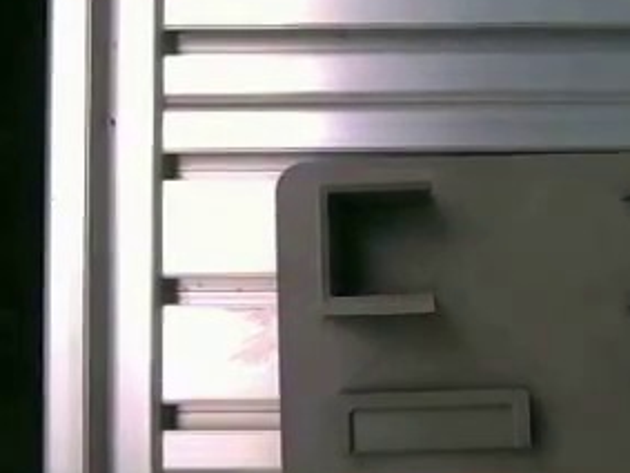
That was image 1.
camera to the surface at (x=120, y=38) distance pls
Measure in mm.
294
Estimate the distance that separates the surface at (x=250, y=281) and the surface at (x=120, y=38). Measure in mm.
89
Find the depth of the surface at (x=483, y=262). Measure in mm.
270
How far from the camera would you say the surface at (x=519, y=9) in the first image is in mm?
281
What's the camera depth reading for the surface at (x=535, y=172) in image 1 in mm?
271
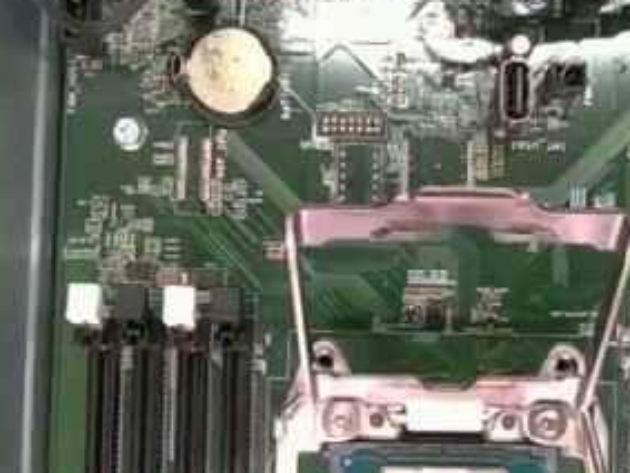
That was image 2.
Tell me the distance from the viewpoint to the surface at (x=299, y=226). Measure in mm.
155
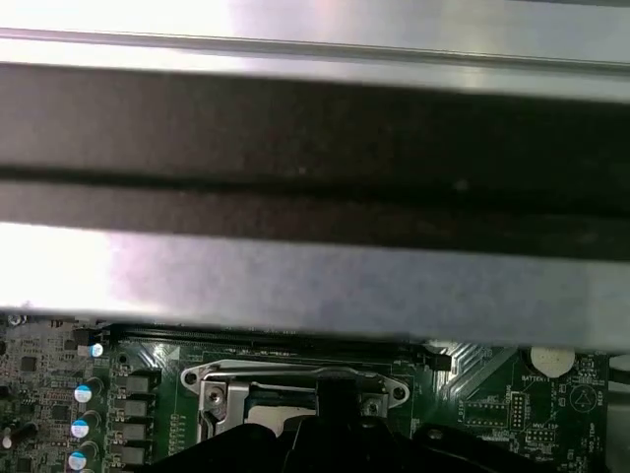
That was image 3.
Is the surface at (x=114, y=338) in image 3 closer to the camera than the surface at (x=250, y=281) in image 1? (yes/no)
Yes
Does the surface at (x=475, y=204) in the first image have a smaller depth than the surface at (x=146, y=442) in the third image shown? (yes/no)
No
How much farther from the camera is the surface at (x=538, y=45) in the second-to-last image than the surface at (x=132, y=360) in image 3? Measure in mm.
29
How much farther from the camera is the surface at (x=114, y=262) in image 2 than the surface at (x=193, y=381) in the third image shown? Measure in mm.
34
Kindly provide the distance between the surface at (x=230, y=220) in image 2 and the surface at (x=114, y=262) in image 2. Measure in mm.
29
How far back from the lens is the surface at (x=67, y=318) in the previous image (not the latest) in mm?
193
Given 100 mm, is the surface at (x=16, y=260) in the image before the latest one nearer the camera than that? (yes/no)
No
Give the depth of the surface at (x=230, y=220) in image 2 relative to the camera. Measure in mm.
210
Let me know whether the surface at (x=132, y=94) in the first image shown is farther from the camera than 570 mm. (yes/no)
No
